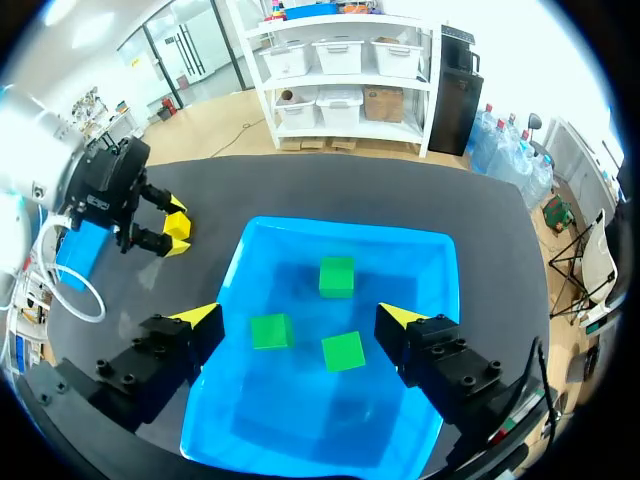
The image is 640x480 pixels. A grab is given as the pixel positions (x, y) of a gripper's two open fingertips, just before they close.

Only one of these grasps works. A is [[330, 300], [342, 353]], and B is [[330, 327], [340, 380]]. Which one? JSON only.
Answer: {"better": "B", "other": "finger_hits_object"}

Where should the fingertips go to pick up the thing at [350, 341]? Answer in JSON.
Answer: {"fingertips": [[315, 357], [372, 345]]}

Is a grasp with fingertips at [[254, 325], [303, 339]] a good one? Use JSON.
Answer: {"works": false, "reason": "blocked"}

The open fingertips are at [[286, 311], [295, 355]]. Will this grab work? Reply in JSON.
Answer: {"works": true}

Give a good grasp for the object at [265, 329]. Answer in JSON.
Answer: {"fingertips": [[286, 367], [292, 301]]}

